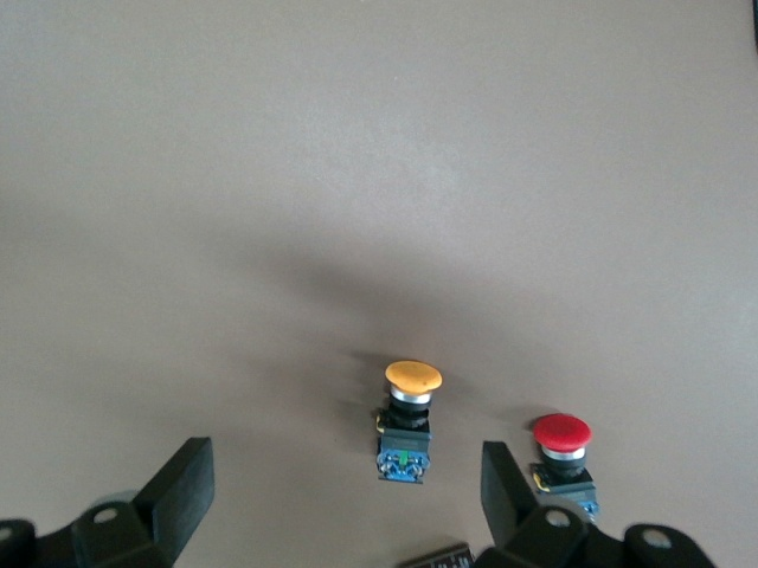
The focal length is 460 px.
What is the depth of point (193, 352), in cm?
33.3
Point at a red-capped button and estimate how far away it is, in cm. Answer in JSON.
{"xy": [561, 432], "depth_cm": 32.2}
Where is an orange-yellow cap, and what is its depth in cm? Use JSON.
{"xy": [415, 378], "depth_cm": 30.8}
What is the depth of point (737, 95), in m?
0.305
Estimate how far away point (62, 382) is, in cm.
33.7
